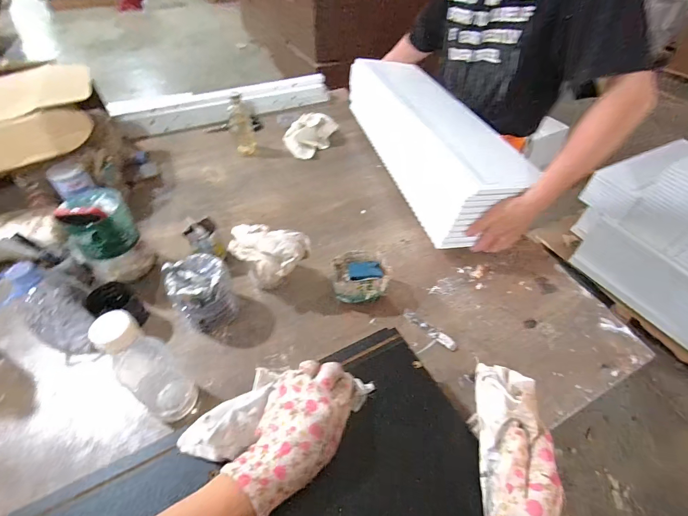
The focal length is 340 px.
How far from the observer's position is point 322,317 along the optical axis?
2.048ft

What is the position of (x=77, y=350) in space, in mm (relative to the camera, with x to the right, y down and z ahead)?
(-450, 157, 581)

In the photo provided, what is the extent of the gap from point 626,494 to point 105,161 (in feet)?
6.374

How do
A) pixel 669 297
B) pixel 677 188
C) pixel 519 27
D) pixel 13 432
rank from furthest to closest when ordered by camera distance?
pixel 669 297 > pixel 677 188 > pixel 519 27 > pixel 13 432

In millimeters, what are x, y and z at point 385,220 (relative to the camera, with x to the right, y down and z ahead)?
(99, -91, 827)

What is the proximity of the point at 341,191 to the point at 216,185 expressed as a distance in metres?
0.334

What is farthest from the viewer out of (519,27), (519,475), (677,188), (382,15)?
(382,15)

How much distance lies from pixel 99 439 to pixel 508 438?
0.529 metres

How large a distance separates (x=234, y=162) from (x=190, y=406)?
0.704 m

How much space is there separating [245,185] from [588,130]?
0.763 m

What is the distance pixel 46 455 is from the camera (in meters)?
0.465

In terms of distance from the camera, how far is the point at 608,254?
1.613m

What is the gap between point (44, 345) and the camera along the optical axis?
1.903 feet

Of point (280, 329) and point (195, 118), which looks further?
point (195, 118)

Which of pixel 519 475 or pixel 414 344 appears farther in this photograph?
pixel 414 344

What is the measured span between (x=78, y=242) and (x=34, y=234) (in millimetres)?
178

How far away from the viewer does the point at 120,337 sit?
37.2 centimetres

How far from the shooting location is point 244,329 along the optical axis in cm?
61.1

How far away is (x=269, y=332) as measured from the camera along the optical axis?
60.9cm

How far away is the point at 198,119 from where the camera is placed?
114.8 centimetres

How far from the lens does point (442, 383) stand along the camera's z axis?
551mm

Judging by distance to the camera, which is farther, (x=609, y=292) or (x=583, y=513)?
(x=609, y=292)

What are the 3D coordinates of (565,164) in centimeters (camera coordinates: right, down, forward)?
(38.9, -16.4, 60.3)
